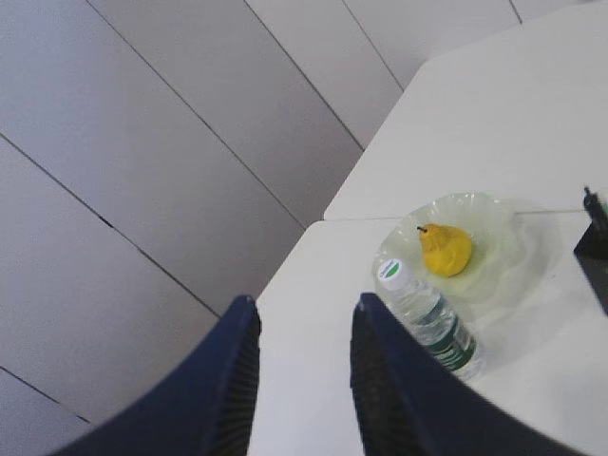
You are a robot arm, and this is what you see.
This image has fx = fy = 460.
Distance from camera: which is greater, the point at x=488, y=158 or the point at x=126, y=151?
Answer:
point at x=126, y=151
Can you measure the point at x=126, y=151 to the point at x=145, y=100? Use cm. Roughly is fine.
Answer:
16
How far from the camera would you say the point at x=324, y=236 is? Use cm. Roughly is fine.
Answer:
101
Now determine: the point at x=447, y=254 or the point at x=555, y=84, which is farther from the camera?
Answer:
point at x=555, y=84
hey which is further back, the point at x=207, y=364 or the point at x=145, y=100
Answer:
point at x=145, y=100
